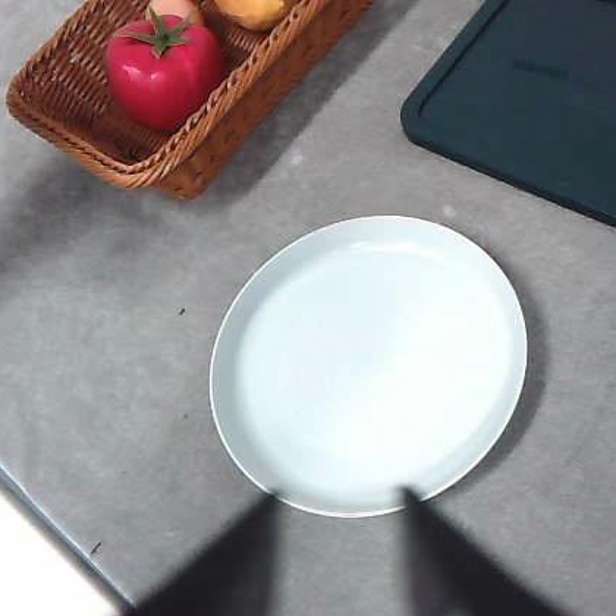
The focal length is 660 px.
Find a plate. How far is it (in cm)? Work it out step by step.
Location: (370, 358)
Edge pixels: (211, 365), (525, 365)
Size in the image = 525 − 211 = 314 px
Physical size ≈ 18.4 cm
Distance from the camera = focal length × physical size ÷ size in the image = 660 × 18.4 ÷ 314 = 38.7 cm
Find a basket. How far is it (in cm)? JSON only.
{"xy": [59, 94], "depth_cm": 51.8}
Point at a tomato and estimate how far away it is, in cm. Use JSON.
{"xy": [165, 59], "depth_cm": 45.7}
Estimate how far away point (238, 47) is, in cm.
52.7
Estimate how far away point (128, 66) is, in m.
0.46
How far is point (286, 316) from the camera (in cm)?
41.6
